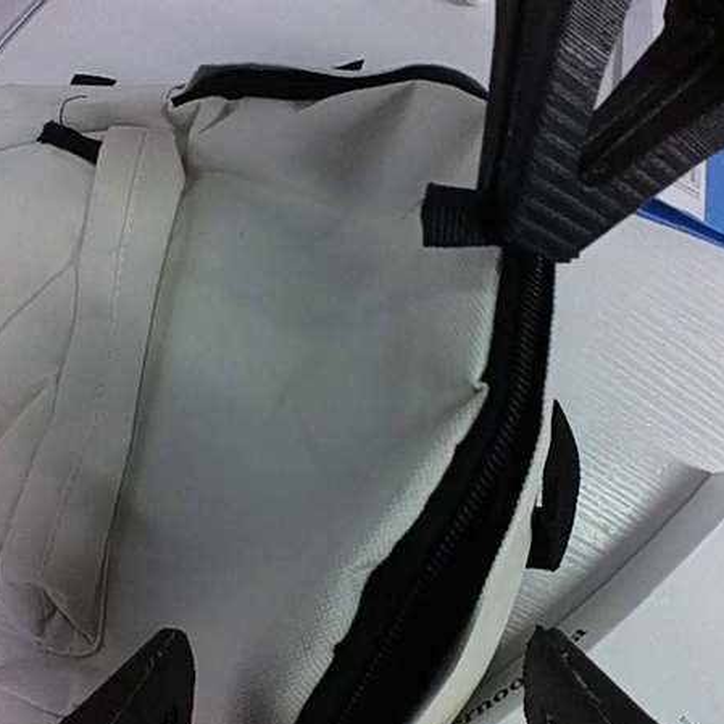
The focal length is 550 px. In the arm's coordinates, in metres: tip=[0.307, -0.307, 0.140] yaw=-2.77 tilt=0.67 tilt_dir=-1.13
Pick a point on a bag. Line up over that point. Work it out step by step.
Bag: at (187, 386)
Where the gripper would land: (367, 654)
Offset right in the image ≈ -0.082 m
Offset up in the image ≈ 0.076 m
Image right, in the arm's axes = (cos(yaw), sin(yaw)) = (cos(-2.77), sin(-2.77)) = (-0.932, -0.363)
Image up, in the arm's axes = (-sin(yaw), cos(yaw)) = (0.363, -0.932)
Move = offset right · image right + offset up · image up = -0.082 · (-0.932, -0.363) + 0.076 · (0.363, -0.932) = (0.104, -0.041) m
Goal = tip + move = (0.307, -0.307) + (0.104, -0.041) = (0.411, -0.348) m
Distance to move = √(0.104² + (-0.041)²) = 0.112 m
Lined up already (within 0.02 m)? 0.112 ≥ 0.02, so no
